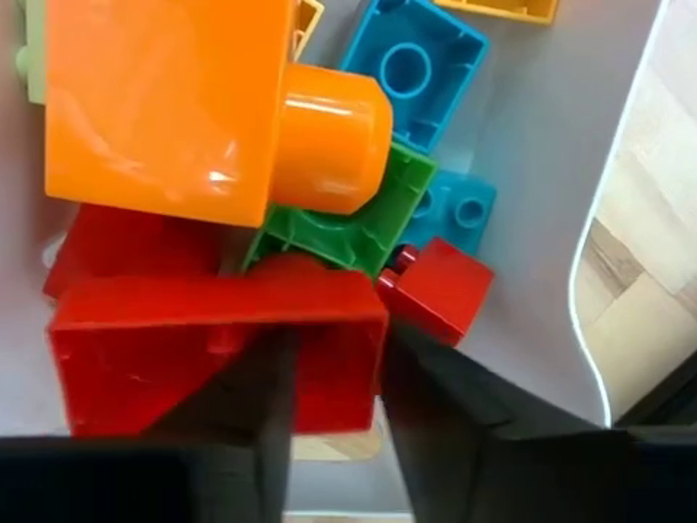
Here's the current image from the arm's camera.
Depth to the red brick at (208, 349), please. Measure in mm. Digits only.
87
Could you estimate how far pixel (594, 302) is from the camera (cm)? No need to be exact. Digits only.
19
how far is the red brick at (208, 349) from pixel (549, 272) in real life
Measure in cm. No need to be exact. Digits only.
8
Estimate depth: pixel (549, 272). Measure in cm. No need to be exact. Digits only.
12
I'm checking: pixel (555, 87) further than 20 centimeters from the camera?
nope
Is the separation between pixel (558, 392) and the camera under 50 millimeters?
nope
